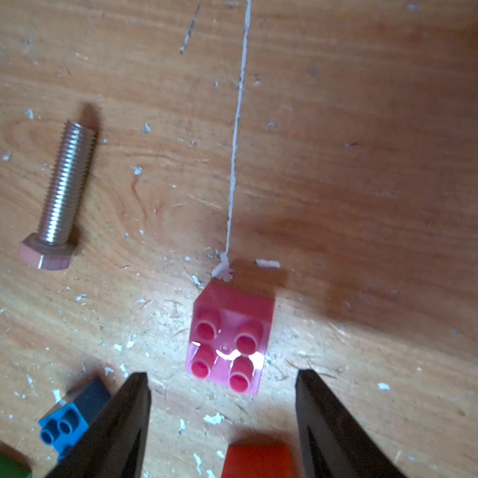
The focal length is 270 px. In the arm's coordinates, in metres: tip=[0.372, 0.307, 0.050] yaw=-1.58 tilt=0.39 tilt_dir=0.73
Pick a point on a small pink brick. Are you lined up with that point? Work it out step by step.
Small pink brick: pixel (229, 341)
Going straight down, the gripper lands at: (229, 373)
Offset right in the image ≈ -0.001 m
Offset up in the image ≈ 0.012 m
Image right, in the arm's axes = (cos(yaw), sin(yaw)) = (cos(-1.58), sin(-1.58)) = (-0.009, -1.000)
Image up, in the arm's axes = (-sin(yaw), cos(yaw)) = (1.000, -0.009)
Move = offset right · image right + offset up · image up = -0.001 · (-0.009, -1.000) + 0.012 · (1.000, -0.009) = (0.012, 0.001) m
Goal = tip + move = (0.372, 0.307) + (0.012, 0.001) = (0.384, 0.308) m
Length of the move = √(0.012² + 0.001²) = 0.012 m
Lined up (within 0.02 m)? 0.012 < 0.02, so yes
